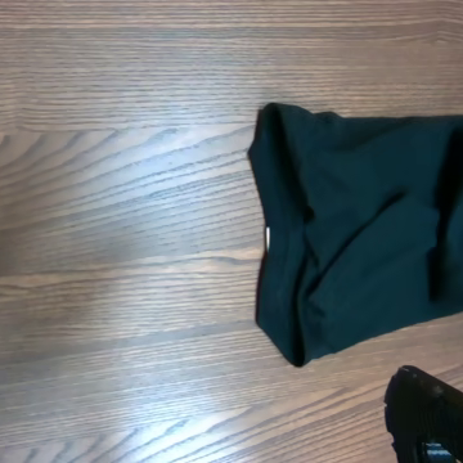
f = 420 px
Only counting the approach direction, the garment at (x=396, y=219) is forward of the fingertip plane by 33 cm.
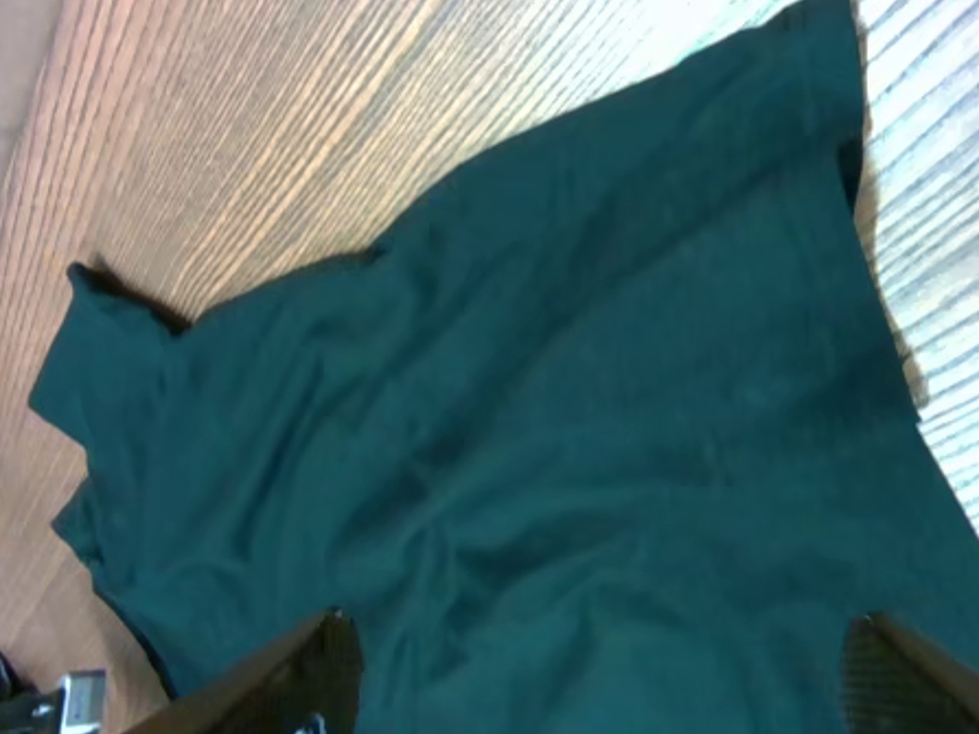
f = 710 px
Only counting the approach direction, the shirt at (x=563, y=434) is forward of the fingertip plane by 22 cm.
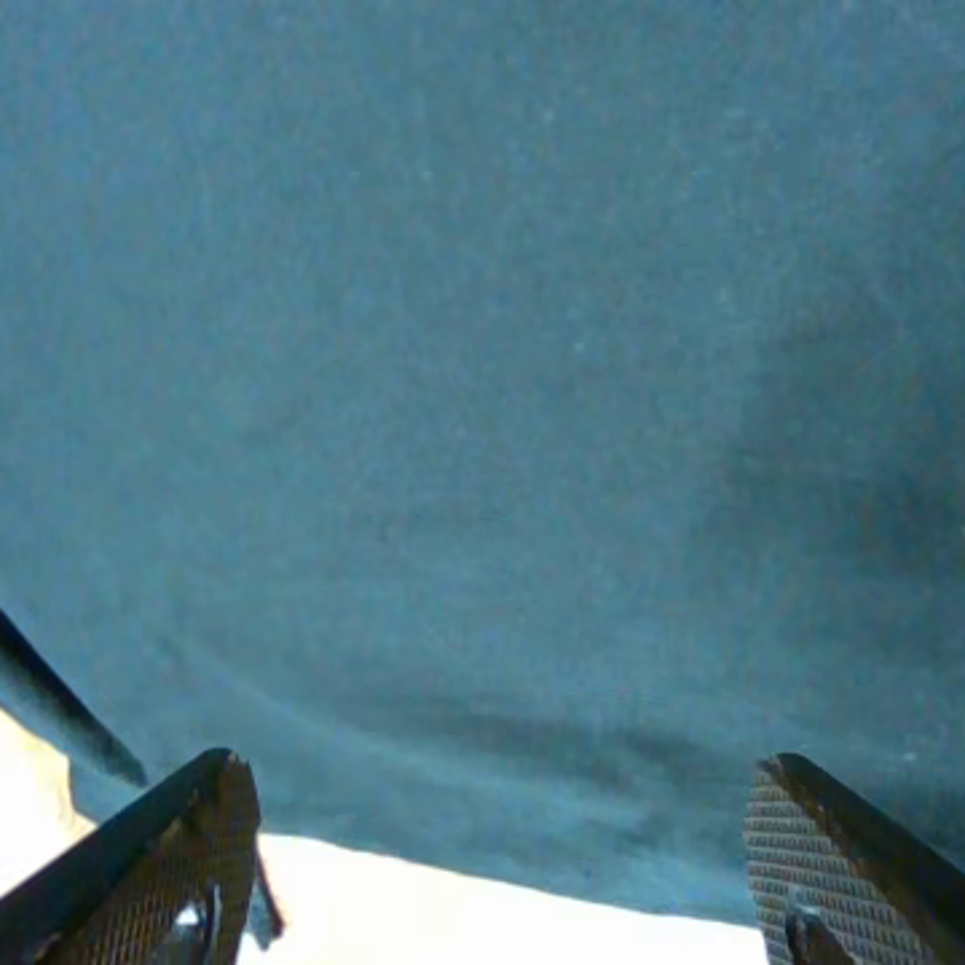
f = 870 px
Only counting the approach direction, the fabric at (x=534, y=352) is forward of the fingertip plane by 12 cm.
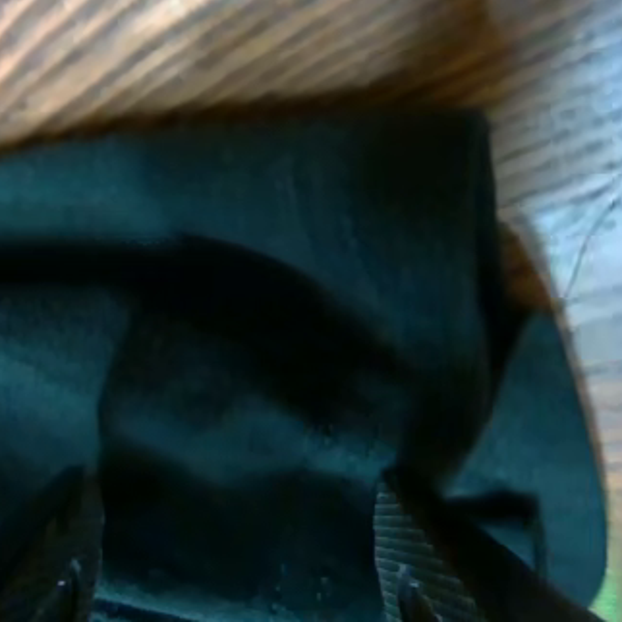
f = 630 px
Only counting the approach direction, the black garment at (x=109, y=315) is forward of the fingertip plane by 2 cm.
